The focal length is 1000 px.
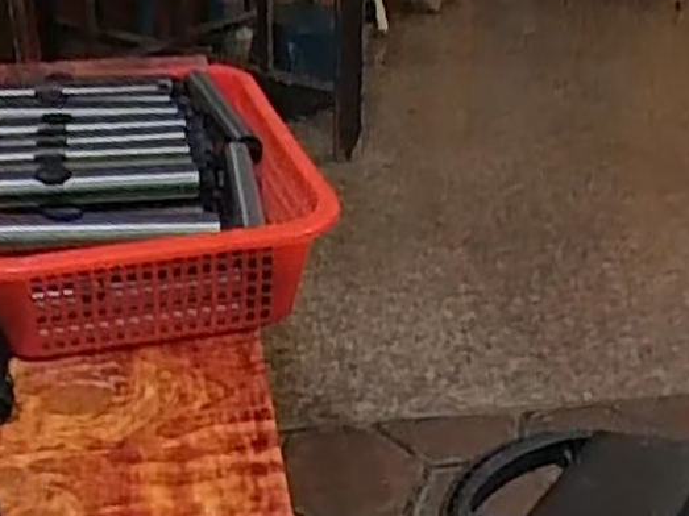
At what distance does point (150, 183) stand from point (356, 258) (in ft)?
4.501

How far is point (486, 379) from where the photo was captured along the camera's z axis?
5.609ft

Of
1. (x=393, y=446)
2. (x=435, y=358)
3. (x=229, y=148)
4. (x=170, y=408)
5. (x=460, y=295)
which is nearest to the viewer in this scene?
(x=170, y=408)

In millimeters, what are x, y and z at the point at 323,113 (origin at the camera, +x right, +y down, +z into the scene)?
(-56, -378, 2631)

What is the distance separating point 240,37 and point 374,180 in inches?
24.98

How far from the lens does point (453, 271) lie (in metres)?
2.009

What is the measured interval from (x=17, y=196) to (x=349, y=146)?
6.743 ft

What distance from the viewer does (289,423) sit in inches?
62.38

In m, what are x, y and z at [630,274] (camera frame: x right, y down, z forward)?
(0.557, 0.032, 2.026)

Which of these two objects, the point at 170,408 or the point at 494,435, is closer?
the point at 170,408

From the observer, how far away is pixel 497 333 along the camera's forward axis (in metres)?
1.834

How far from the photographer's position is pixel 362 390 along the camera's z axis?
1685mm

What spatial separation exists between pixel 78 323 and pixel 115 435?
0.277 feet

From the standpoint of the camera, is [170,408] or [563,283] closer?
[170,408]

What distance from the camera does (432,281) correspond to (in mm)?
1982

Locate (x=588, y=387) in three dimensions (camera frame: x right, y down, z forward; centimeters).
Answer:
(39.6, 21.2, 168.9)

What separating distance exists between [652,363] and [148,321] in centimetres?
129.7

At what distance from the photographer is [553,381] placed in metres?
1.703

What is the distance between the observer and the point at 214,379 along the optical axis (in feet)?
2.074

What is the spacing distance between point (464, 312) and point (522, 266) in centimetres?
16.8

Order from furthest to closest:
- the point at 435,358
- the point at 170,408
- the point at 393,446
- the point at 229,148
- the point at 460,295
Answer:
1. the point at 460,295
2. the point at 435,358
3. the point at 393,446
4. the point at 229,148
5. the point at 170,408

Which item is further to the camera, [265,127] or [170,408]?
[265,127]

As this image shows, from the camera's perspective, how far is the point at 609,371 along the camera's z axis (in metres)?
1.736
